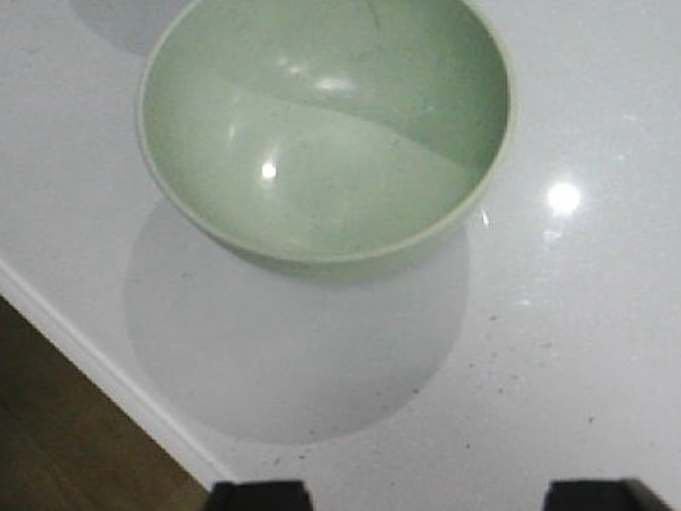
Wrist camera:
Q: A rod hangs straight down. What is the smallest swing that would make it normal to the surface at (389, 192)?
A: 5 deg
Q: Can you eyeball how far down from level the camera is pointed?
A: 60 deg
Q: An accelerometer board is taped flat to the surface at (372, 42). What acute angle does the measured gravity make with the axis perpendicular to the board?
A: 62 deg
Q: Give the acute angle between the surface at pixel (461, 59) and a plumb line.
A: 21 deg
